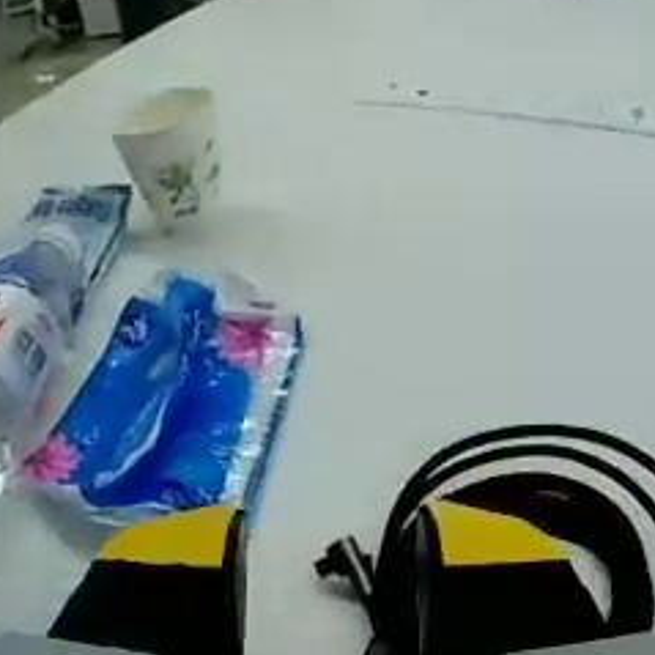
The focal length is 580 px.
Query: Suppose the bottle seen at (4,335) and the paper cup swapped spots. In the image, which side of the paper cup would the bottle seen at (4,335) then be on: left or right?
Result: right
Query: On the horizontal interval spanning the centers of the bottle seen at (4,335) and the paper cup, which end, left or right, is the bottle seen at (4,335) at?
Result: left
Query: Using screen coordinates where y increases downward, is the dy needed to move a cursor from the bottle seen at (4,335) to the paper cup positive or negative?
Result: negative
